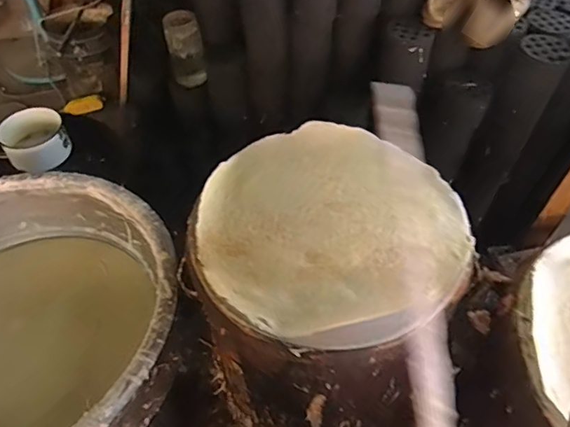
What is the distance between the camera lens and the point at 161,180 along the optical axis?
4.493ft

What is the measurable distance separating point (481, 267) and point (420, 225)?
14.9 cm

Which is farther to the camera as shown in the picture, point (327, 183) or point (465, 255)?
point (327, 183)

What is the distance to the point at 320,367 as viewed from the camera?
0.597m

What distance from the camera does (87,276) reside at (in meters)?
0.996

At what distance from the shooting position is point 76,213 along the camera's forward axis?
39.19 inches

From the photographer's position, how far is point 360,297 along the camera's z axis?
1.976ft

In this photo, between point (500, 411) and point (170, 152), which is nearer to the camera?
point (500, 411)

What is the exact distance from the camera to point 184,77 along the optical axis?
1.196 metres

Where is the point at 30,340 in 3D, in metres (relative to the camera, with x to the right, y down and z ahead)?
(-0.478, 0.239, 0.913)

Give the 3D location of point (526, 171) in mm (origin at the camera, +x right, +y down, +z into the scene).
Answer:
(628, -109, 1293)

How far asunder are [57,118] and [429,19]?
2.837ft

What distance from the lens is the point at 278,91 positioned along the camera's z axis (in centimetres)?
121.1

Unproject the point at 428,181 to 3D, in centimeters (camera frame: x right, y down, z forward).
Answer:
(21.0, -4.7, 72.6)

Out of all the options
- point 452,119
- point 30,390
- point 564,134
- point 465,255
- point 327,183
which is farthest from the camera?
point 564,134

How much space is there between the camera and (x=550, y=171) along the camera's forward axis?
128.0 cm

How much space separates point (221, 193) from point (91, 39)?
159.0 cm

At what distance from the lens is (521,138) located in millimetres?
1110

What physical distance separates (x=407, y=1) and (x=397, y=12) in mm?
30

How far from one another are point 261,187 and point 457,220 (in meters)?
0.280

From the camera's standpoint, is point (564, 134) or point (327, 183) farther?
point (564, 134)

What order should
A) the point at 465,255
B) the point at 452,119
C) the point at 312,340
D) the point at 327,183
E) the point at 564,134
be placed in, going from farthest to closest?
the point at 564,134
the point at 452,119
the point at 327,183
the point at 465,255
the point at 312,340

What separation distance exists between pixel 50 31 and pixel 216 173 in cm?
161.4
